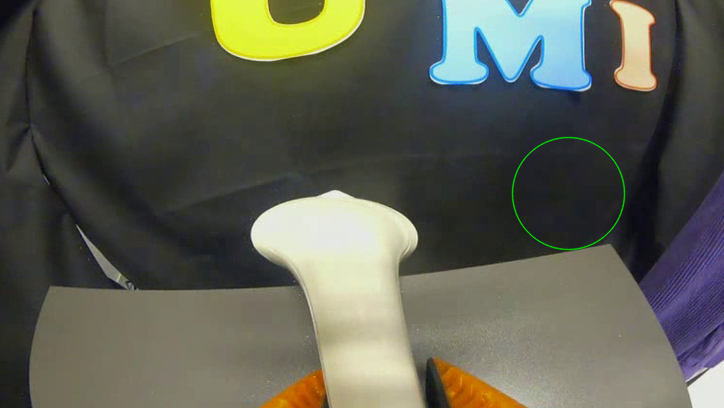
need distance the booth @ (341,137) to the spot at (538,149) about 0.418 m
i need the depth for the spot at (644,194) about 0.662 m
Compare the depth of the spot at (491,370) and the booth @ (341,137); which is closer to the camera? the spot at (491,370)
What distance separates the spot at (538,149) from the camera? about 0.605 m
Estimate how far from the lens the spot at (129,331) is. about 0.174 m
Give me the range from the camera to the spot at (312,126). about 0.558 m
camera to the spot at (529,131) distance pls about 0.582 m
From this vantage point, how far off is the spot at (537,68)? about 0.501 m
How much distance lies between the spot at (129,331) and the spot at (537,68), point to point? about 0.744 m
